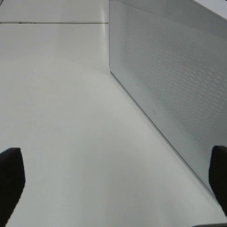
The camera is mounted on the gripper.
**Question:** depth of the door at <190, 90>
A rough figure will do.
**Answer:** Approximately 31 centimeters.

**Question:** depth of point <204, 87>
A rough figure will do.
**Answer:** Approximately 29 centimeters.

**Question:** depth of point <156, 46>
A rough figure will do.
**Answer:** Approximately 34 centimeters.

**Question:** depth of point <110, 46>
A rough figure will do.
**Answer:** Approximately 48 centimeters.

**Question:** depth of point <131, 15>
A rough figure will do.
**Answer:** Approximately 37 centimeters.

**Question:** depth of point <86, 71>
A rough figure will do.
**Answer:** Approximately 55 centimeters.

